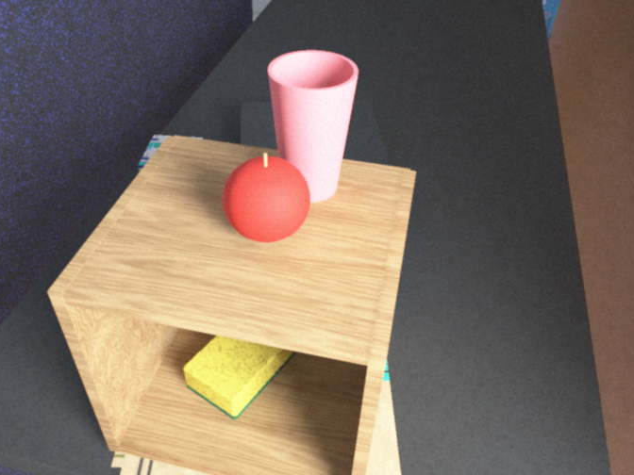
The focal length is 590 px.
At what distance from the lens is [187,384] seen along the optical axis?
58.5cm

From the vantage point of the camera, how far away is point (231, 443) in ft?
1.801

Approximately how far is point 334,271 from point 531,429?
0.983ft

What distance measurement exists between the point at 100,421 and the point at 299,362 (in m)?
0.206

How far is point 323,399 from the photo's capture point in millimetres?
589

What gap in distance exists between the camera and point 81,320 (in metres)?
0.438

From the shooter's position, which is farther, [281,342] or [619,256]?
[619,256]

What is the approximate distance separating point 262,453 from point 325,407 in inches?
3.03

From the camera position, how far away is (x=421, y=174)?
2.977 ft

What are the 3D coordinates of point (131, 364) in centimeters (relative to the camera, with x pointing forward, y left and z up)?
(54.1, 17.3, -11.8)

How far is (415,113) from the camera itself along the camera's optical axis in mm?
1049

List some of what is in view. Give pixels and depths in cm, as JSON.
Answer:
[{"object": "sponge", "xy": [234, 372], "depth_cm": 56.8}, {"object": "cup", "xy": [312, 114], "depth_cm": 42.9}]

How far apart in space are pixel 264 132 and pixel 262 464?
50.8 centimetres

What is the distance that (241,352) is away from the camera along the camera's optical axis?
58.6cm

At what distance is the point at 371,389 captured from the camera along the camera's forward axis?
0.398m

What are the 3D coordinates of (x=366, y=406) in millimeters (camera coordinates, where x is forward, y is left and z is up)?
(412, -34, -118)

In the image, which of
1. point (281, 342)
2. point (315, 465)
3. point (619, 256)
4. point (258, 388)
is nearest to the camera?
point (281, 342)

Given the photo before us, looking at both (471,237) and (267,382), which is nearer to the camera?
(267,382)
